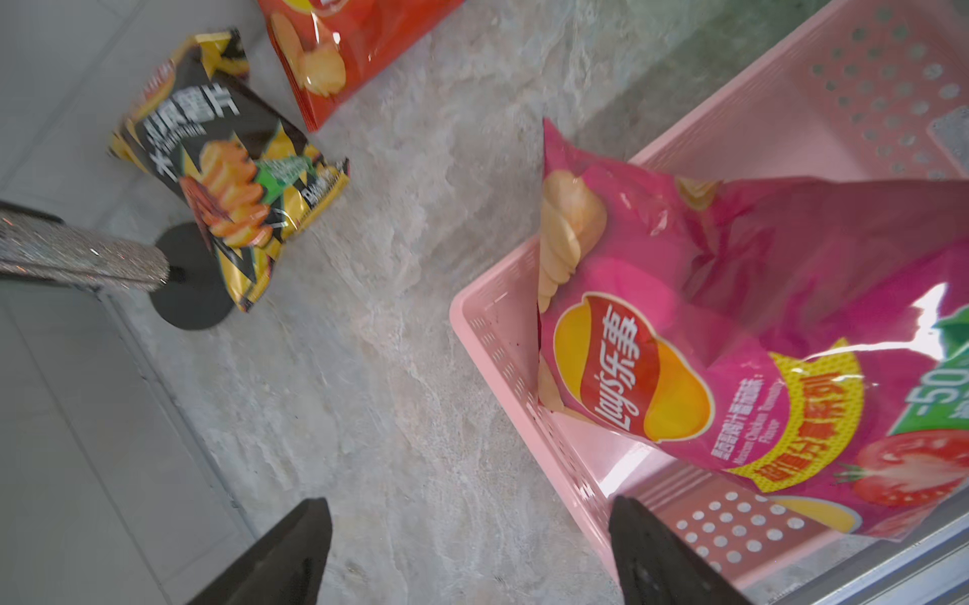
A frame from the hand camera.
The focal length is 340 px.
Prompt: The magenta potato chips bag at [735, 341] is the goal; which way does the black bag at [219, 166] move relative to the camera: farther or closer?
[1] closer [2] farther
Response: [1] closer

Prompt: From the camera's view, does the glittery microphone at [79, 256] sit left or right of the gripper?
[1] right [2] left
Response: [2] left

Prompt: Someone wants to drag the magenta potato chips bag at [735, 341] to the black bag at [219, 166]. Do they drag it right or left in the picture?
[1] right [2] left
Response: [2] left

